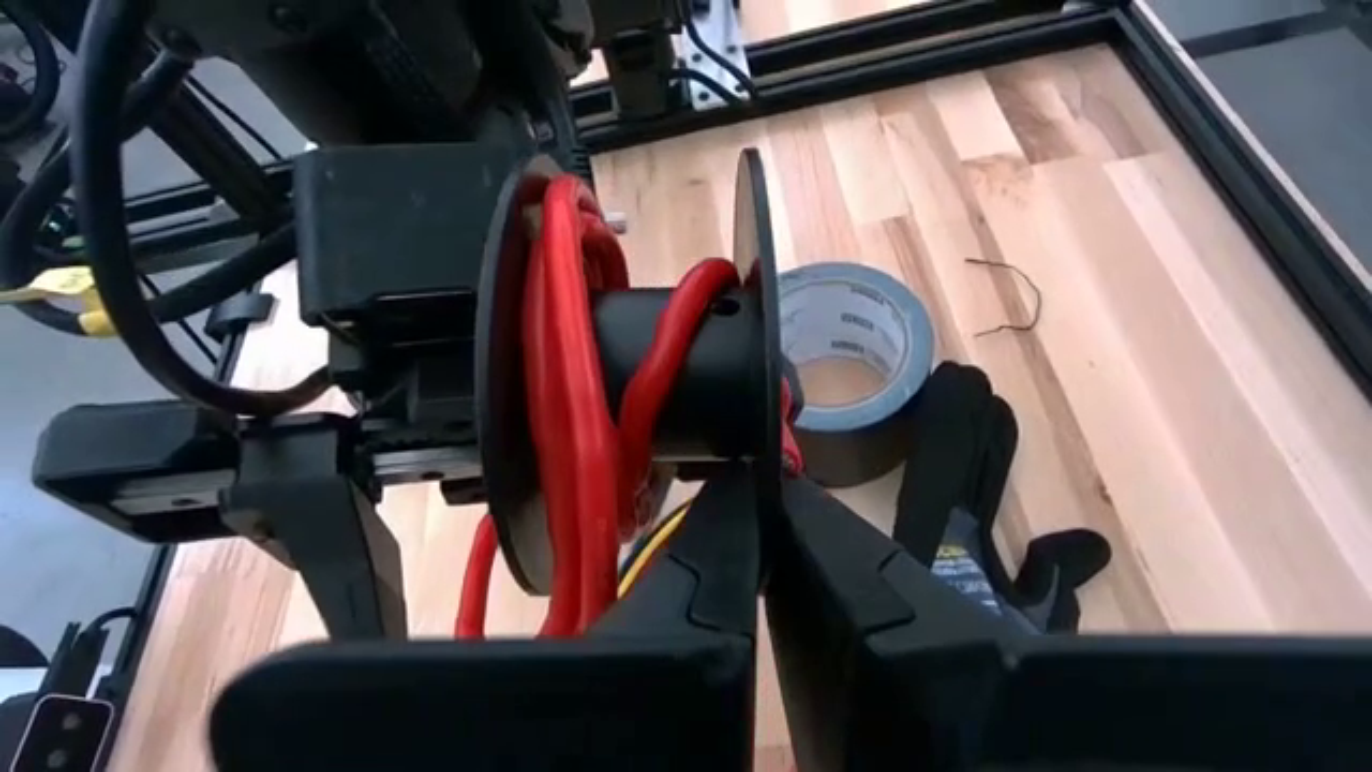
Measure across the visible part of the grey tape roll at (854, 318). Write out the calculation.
Actual size ≈ 12.0 cm
Edges: (857, 264), (857, 483)
Size in pixels = 483 − 264 = 219 px
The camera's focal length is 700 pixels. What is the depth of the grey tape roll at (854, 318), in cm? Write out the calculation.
Distance = focal length × actual size ÷ size in pixels = 700 × 12.0 ÷ 219 = 38.4 cm
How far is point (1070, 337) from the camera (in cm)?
41.7
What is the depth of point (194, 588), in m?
0.451
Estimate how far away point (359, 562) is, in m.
0.162
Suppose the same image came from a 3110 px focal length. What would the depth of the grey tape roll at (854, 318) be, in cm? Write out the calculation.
Distance = focal length × actual size ÷ size in pixels = 3110 × 12.0 ÷ 219 = 170.4 cm
